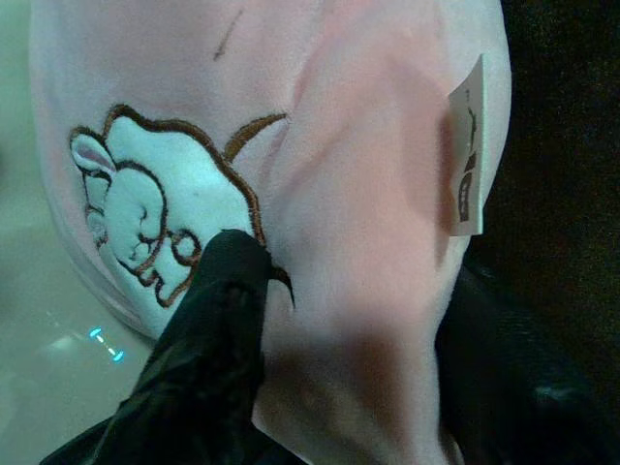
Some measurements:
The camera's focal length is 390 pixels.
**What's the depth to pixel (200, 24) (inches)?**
Roughly 3.5 in.

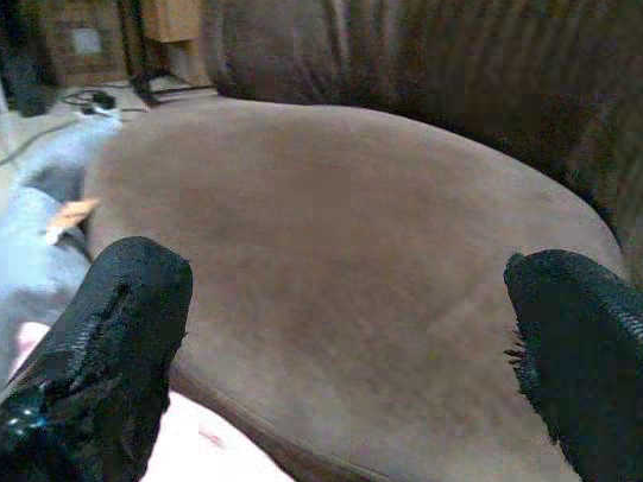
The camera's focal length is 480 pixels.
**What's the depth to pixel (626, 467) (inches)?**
Roughly 2.7 in.

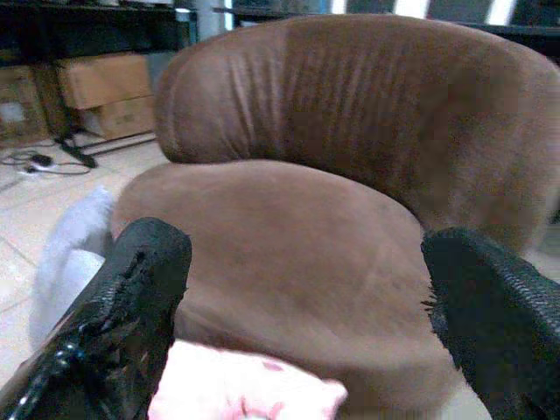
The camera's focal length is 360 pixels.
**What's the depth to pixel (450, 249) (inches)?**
Roughly 3.5 in.

